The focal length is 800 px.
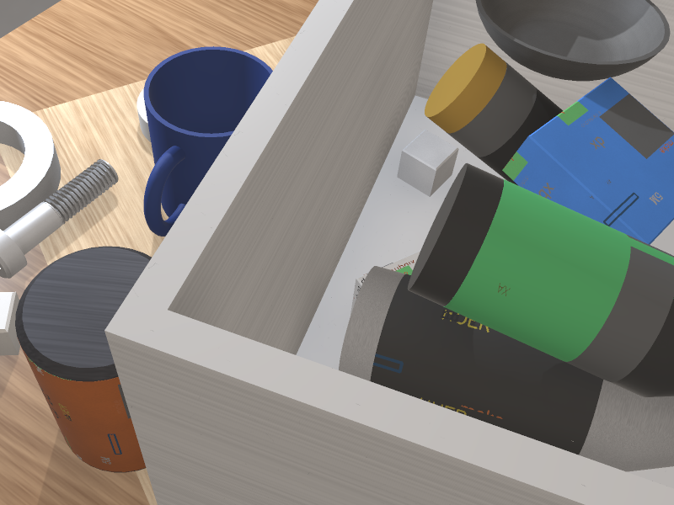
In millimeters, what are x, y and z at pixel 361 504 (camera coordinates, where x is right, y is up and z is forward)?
(8, -83, 262)

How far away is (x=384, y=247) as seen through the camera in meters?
0.533

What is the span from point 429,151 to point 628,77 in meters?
0.147

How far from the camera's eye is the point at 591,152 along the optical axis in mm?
396

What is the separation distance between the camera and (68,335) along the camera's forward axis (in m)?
0.354

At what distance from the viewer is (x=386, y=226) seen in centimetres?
54.5

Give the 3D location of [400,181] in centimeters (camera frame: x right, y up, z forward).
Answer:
(4.6, 5.1, 57.1)

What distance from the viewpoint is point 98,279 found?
0.373m

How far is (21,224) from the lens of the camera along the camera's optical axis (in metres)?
0.496

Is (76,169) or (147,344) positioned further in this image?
(76,169)

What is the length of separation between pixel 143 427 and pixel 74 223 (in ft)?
0.943

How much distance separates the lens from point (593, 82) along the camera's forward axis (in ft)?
1.852

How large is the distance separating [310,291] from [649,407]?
20.0 centimetres

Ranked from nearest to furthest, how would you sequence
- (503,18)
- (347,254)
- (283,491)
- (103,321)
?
(283,491), (103,321), (503,18), (347,254)

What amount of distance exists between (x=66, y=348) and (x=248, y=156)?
0.137 meters

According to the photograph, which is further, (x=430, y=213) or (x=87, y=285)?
(x=430, y=213)

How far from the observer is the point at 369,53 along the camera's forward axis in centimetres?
40.4
